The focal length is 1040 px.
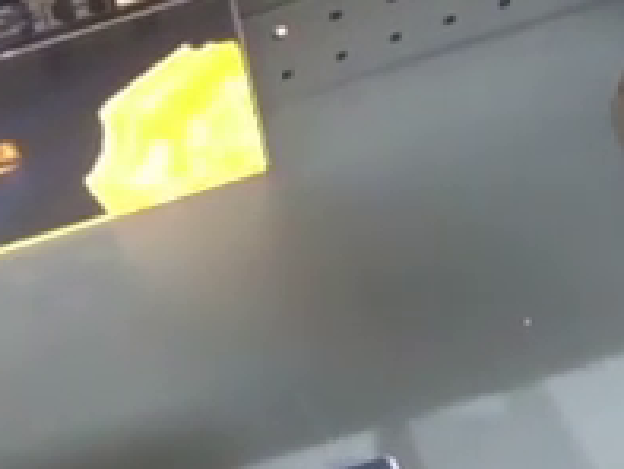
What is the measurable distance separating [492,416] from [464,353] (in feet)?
0.084

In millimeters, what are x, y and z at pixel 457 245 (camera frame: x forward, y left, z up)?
(420, -54, -4)

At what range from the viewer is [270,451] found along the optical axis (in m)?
0.376

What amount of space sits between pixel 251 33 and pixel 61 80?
97 millimetres

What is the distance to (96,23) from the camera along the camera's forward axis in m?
0.361

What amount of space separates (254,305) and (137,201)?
0.232ft

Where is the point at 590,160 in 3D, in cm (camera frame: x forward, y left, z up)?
(43.9, -10.8, 3.1)

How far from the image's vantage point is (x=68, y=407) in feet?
1.279

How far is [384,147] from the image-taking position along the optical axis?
17.74 inches

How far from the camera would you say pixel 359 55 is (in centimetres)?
46.6

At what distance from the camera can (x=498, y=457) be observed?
1.219ft

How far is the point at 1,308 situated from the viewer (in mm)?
417

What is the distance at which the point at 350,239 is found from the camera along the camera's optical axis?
1.397 feet

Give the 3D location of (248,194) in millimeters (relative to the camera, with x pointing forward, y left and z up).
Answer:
(442, 29, 17)

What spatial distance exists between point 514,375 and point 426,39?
161 millimetres

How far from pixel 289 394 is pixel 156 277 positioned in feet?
0.249

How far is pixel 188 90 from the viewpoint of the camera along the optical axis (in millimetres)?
397

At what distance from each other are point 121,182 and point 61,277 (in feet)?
0.154
